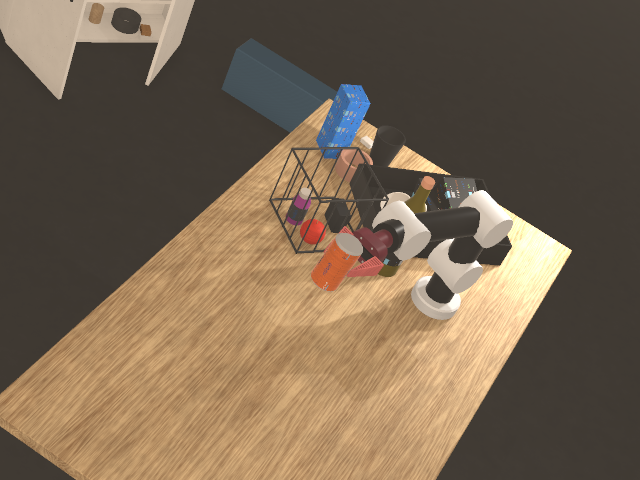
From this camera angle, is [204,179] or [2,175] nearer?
[2,175]

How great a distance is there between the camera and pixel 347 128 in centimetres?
333.6

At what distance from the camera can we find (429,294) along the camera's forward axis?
3079 millimetres

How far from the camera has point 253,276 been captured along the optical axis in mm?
2969

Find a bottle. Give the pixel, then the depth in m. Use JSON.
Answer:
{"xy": [299, 207], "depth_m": 3.114}

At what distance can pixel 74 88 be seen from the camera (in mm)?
4750

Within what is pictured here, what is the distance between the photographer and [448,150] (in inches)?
209.48

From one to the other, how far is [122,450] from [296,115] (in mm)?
2658

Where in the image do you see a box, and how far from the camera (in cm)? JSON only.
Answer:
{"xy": [337, 215], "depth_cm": 315.3}

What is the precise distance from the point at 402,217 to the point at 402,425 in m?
0.469

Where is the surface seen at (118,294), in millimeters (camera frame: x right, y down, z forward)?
(-450, 122, 2778)

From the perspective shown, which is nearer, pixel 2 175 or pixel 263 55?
pixel 2 175

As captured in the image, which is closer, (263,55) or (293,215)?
(293,215)

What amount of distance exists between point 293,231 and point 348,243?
1.614ft

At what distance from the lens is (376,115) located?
5.321 meters

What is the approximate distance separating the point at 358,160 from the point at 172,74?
1.821m

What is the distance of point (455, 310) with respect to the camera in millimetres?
3085

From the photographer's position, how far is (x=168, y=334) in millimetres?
2745

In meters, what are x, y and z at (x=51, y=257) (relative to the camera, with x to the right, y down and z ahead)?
(-0.883, 0.058, 4.089)
